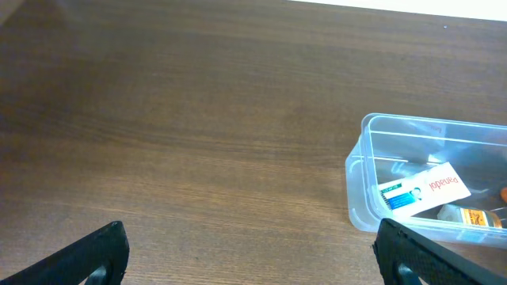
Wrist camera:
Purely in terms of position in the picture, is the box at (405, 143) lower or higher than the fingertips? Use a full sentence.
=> In the picture, the box at (405, 143) appears higher than the fingertips.
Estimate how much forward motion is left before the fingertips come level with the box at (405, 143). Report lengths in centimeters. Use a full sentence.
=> Projected onto the approach axis, the distance from the fingertips to the box at (405, 143) comes to 24.8cm.
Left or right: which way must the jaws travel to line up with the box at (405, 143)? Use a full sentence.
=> Relative to my fingers, the box at (405, 143) is on my right.
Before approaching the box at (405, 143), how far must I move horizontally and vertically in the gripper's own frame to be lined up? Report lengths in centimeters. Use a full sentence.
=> Aligning the claw with the box at (405, 143) in the tool frame takes 21.0cm right and 8.5cm down.
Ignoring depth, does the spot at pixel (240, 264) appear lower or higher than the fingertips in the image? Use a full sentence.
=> In the image, the spot at pixel (240, 264) appears lower than the fingertips.
